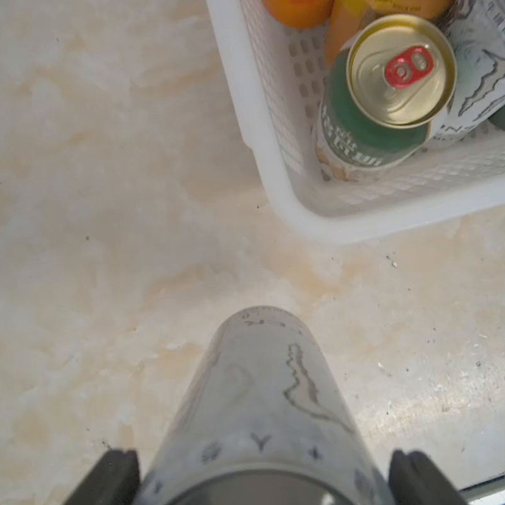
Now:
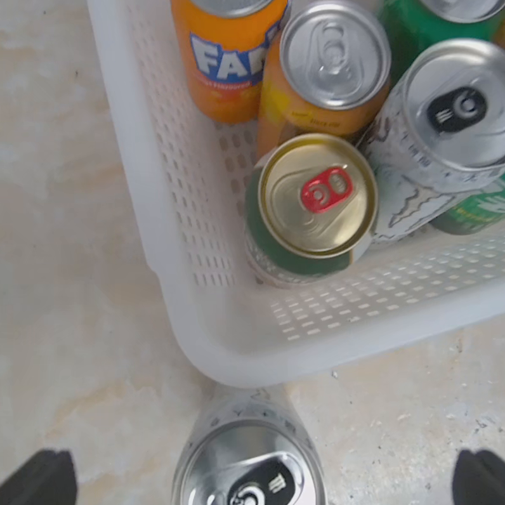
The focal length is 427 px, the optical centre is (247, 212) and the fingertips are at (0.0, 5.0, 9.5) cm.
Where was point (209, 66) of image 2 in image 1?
out of view
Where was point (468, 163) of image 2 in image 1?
out of view
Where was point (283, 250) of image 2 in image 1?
[368, 123]
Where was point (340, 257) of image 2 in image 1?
[420, 129]
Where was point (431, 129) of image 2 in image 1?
out of view
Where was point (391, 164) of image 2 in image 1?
[472, 40]
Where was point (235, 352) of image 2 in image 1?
[320, 216]
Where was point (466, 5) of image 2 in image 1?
out of view
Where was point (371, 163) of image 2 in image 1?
[451, 42]
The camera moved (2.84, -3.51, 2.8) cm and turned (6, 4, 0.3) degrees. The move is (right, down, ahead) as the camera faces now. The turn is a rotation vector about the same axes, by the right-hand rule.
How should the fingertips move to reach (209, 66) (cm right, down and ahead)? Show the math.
In image 1: out of view, so can't triangulate
Depth by eye ≈ 23.8 cm
Right of the camera ≈ -2.1 cm
Down from the camera ≈ -7.6 cm
Offset = (right, down, depth) − fingertips = (-2.1, -7.6, 23.8) − (0.0, 5.0, 9.5) = (-2.1, -12.6, 14.3) cm
Would the fingertips close on that exact spot? no
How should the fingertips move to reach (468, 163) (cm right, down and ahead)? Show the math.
In image 1: out of view, so can't triangulate
Depth by eye ≈ 16.6 cm
Right of the camera = (x − centre x) × depth / focal length = (468 − 247) × 16.6 / 427 = 8.6 cm
Down from the camera = (y − centre y) × depth / focal length = (163 − 212) × 16.6 / 427 = -1.9 cm
Offset = (right, down, depth) − fingertips = (8.6, -1.9, 16.6) − (0.0, 5.0, 9.5) = (8.6, -6.9, 7.1) cm
Would the fingertips close on that exact spot? no
